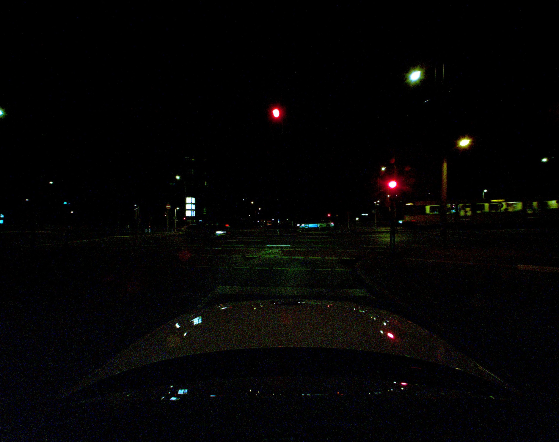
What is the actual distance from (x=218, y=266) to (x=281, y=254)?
11.1ft

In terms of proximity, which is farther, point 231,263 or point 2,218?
point 2,218

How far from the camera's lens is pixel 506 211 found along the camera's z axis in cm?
2433

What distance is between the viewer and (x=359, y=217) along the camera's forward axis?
197ft

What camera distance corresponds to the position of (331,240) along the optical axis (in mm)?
16217

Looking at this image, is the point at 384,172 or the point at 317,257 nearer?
the point at 317,257

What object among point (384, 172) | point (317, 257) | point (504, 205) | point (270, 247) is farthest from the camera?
point (384, 172)

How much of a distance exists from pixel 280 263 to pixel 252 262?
1045 mm

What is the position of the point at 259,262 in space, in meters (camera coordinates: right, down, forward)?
(-0.88, 1.59, 7.83)

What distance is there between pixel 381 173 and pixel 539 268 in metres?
49.4

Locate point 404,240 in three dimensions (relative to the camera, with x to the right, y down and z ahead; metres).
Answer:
(8.96, 1.52, 15.52)

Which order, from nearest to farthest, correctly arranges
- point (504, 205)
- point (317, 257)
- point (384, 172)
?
1. point (317, 257)
2. point (504, 205)
3. point (384, 172)

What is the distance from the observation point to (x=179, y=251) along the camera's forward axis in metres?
10.9

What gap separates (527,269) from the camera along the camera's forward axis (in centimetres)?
576

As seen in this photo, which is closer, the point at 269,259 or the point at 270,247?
the point at 269,259

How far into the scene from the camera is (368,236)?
61.2ft

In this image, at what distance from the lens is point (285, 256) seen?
30.5 feet

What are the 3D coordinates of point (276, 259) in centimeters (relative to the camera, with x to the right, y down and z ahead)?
(-27, 159, 838)

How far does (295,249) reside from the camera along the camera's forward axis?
11.5 m

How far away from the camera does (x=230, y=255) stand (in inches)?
369

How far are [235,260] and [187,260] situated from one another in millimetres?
1980

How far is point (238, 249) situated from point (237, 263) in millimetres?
4077

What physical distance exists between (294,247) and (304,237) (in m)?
6.87
